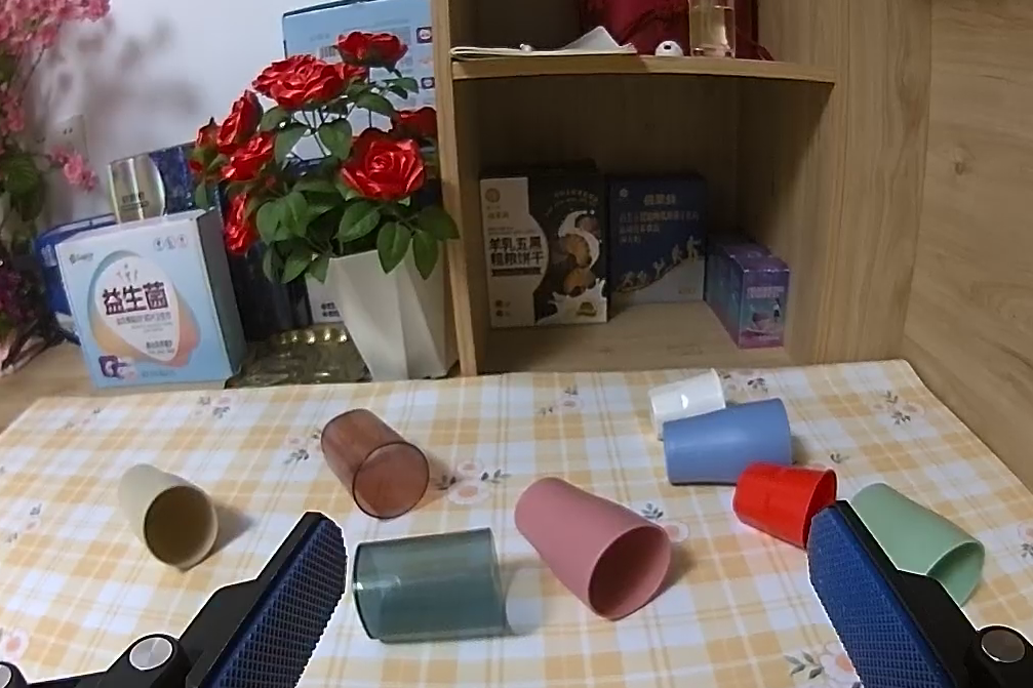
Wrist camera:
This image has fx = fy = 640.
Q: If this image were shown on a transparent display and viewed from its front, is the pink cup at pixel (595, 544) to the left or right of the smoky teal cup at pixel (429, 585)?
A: right
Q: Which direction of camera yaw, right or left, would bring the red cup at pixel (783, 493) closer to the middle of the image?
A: right
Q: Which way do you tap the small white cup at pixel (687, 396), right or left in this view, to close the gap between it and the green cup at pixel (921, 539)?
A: right
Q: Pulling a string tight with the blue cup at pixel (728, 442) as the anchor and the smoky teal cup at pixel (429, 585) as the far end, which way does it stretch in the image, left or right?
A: left
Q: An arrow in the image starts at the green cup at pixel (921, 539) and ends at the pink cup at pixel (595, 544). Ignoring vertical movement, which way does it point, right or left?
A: left
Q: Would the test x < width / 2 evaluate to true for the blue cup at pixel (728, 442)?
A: no
